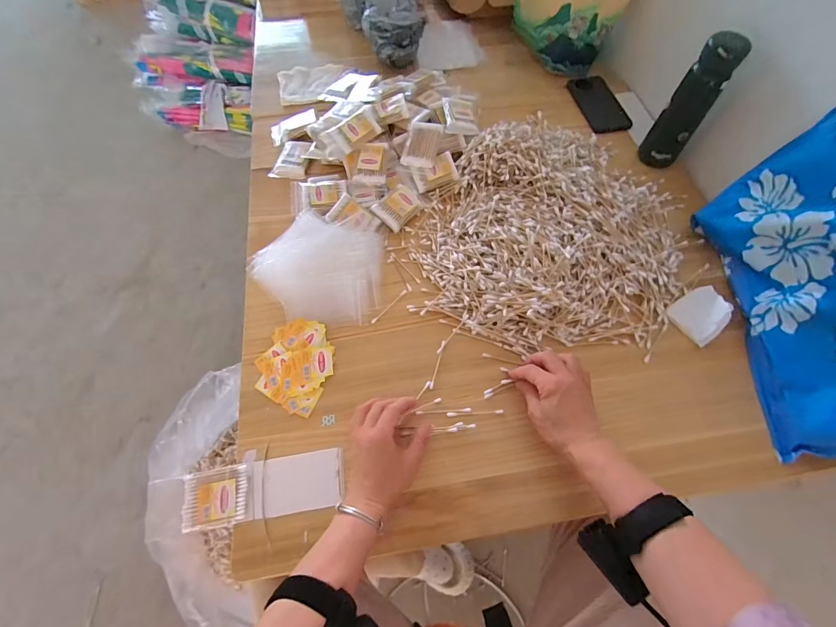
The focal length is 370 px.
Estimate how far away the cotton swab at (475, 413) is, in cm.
48.1
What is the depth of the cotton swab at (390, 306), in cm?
55.5
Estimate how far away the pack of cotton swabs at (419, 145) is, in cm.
63.4
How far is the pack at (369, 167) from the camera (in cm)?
65.2
